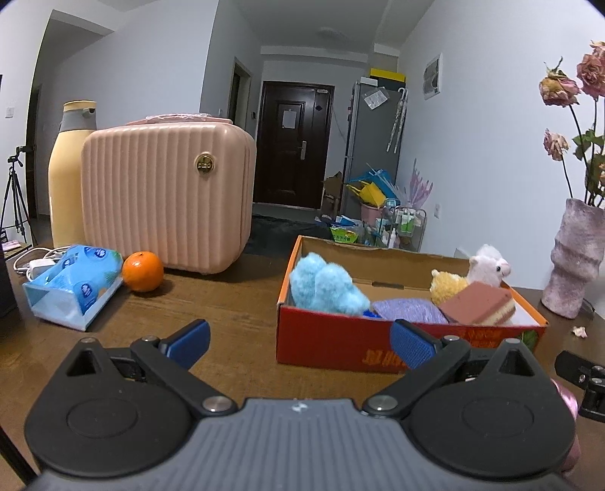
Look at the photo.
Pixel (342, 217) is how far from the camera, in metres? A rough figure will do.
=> 2.86 m
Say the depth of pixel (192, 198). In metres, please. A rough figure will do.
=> 0.38 m
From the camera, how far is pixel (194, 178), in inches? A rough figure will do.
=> 14 in
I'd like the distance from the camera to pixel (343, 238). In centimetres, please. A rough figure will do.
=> 261 cm
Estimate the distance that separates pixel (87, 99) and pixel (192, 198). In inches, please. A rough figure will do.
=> 131 in
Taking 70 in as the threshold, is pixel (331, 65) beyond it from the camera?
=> Yes
